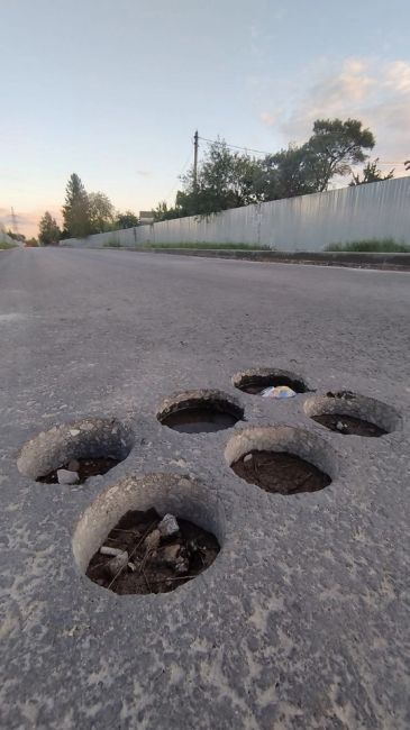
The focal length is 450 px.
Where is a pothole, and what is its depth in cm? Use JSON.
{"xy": [148, 535], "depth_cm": 31.6}
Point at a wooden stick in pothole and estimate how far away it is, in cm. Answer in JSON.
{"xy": [134, 551], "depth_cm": 30.1}
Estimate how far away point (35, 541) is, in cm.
28.2
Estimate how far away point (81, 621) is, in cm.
23.5
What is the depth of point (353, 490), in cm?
32.7
